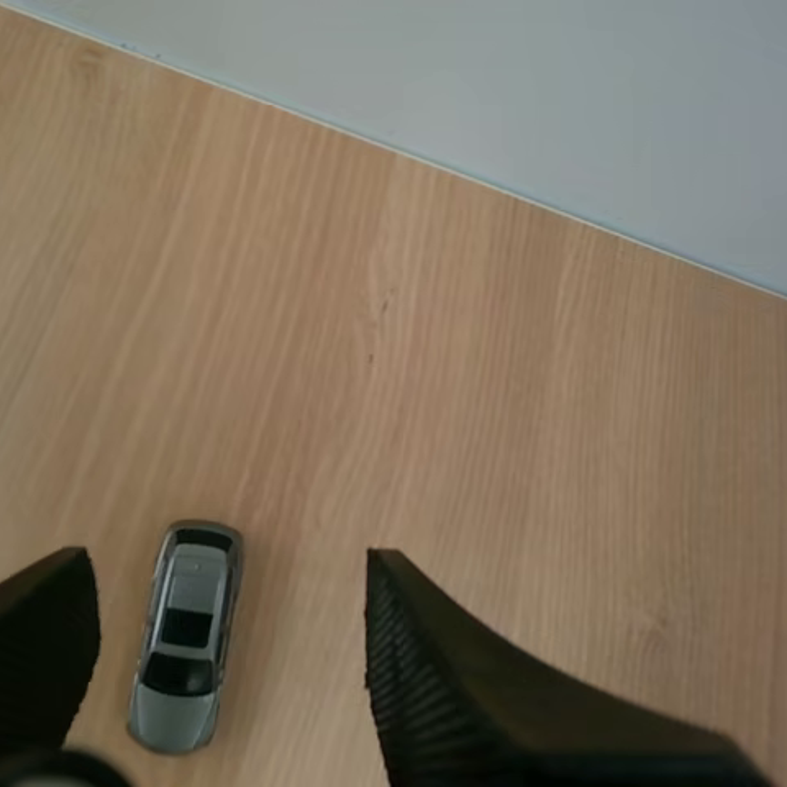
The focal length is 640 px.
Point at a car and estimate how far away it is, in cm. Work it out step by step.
Location: (176, 692)
Endpoints: (166, 753), (205, 522)
Size in pixels = √((205 - 166)² + (753 - 522)²) = 234 px
True size ≈ 6.7 cm
Depth = focal length · true size / size in pixels = 640 · 6.7 / 234 = 18.3 cm
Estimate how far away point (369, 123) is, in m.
0.26
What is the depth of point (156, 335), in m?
0.23
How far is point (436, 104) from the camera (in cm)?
24.1
